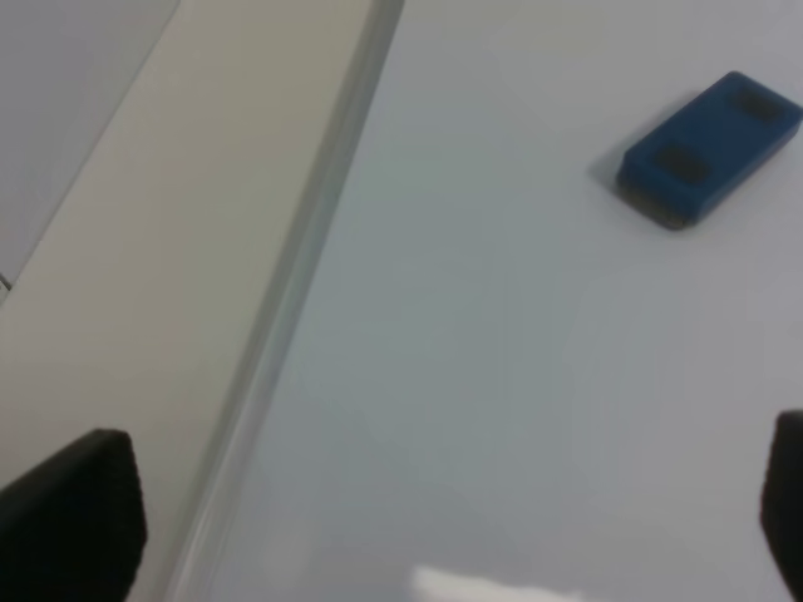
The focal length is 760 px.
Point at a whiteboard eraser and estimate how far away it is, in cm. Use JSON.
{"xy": [709, 147], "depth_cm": 44.2}
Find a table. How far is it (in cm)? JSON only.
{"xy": [152, 250], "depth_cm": 46.7}
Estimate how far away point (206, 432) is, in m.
0.403
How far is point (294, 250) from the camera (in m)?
0.461
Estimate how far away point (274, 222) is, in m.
0.472
